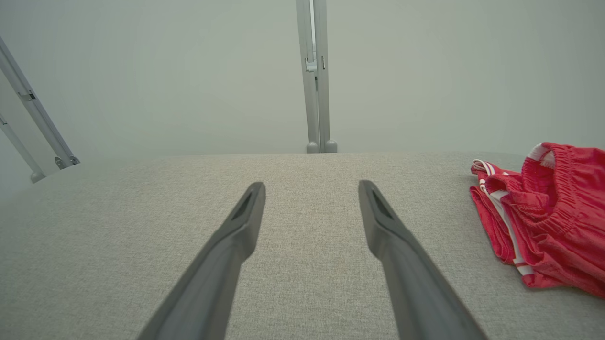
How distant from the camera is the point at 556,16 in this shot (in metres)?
0.532

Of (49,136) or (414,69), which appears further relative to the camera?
(49,136)

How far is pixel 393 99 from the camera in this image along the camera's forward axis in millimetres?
685

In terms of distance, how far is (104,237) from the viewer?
29.7 centimetres

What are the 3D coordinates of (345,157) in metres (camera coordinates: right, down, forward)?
(0.079, -0.023, 0.426)

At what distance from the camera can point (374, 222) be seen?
0.279 ft

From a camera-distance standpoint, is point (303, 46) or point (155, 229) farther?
point (303, 46)

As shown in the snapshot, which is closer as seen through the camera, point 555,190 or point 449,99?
point 555,190

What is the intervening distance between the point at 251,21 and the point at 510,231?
68.1cm

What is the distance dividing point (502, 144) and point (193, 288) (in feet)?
3.069

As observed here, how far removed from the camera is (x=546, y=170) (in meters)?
0.244

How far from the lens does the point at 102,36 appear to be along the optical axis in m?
0.651

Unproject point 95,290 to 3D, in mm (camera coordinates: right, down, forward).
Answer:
(-215, 125, 236)

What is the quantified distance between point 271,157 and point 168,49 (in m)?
0.501

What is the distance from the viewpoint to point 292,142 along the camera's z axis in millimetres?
786

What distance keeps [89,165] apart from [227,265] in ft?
2.082

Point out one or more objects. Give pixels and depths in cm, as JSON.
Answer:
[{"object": "waistband", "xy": [564, 181], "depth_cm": 20.2}]

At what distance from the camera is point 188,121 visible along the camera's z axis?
2.541 ft
